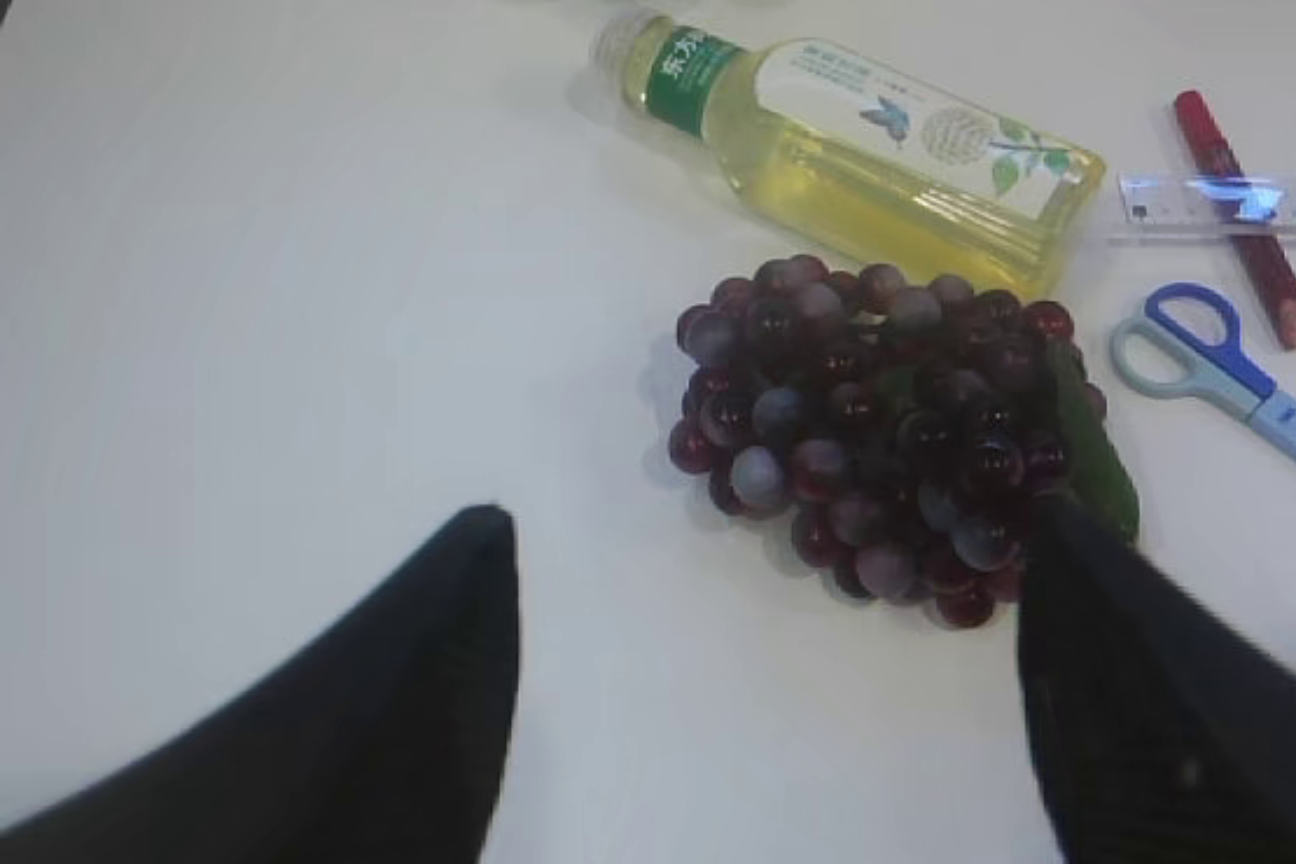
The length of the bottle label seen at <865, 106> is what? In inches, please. It measures roughly 4.7 in.
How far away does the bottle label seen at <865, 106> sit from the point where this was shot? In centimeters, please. The bottle label seen at <865, 106> sits about 41.8 cm away.
